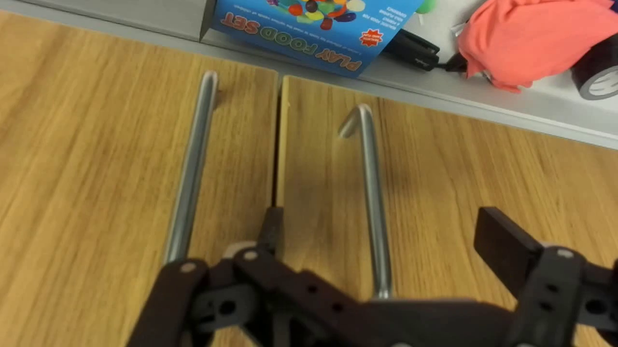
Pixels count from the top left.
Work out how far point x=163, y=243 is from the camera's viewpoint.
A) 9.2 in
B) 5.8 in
B) 5.8 in
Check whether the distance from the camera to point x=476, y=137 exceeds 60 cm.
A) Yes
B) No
B) No
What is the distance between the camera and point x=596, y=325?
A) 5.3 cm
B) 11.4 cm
B) 11.4 cm
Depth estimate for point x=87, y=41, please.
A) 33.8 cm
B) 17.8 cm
B) 17.8 cm
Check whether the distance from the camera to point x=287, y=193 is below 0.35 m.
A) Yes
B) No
A) Yes
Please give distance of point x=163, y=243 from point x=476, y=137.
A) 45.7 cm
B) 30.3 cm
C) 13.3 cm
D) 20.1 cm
D) 20.1 cm
